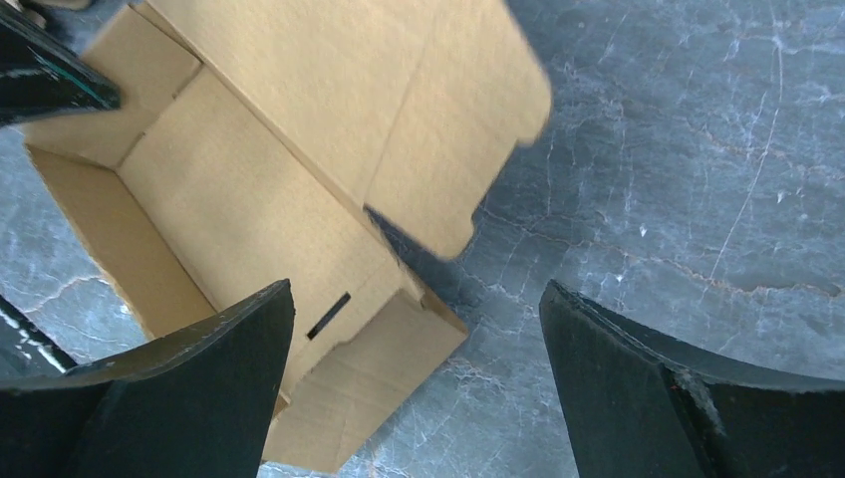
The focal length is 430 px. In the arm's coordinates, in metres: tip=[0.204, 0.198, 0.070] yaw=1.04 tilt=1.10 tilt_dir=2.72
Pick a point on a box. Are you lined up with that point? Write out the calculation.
Box: pixel (318, 109)
Where the gripper would land if lowered straight down: (415, 288)
Offset right in the image: about -0.035 m
Offset up in the image: about 0.067 m
Image right, in the arm's axes = (cos(yaw), sin(yaw)) = (cos(1.04), sin(1.04)) = (0.506, 0.862)
Image up, in the arm's axes = (-sin(yaw), cos(yaw)) = (-0.862, 0.506)
Move = offset right * image right + offset up * image up = -0.035 * (0.506, 0.862) + 0.067 * (-0.862, 0.506) = (-0.075, 0.004) m
Target = tip + move = (0.204, 0.198) + (-0.075, 0.004) = (0.129, 0.202) m
Length of the move = sqrt((-0.075)^2 + 0.004^2) = 0.075 m
Lined up (within 0.02 m)? 0.075 >= 0.02, so no
